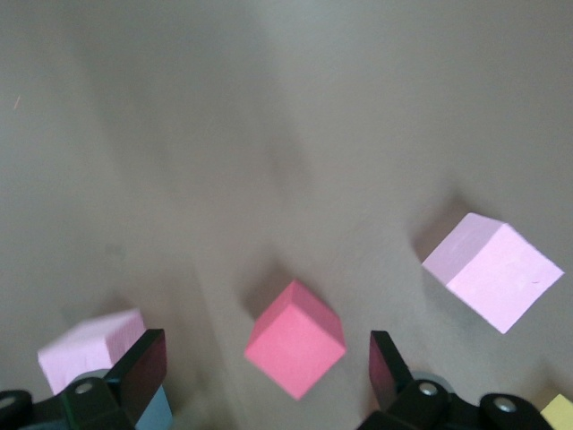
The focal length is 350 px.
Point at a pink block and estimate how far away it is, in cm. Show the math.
Location: (484, 262)
Opposite edges: (464, 301), (520, 235)
Size in the image = sqrt((520 - 464)**2 + (301 - 235)**2) = 87 px
Physical size ~ 6.2 cm
Distance = focal length * physical size / size in the image = 350 * 6.2 / 87 = 24.9 cm
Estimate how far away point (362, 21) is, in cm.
29.1
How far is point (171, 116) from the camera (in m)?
0.312
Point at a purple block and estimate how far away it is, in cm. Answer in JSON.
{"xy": [94, 345], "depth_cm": 28.2}
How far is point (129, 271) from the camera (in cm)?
33.5
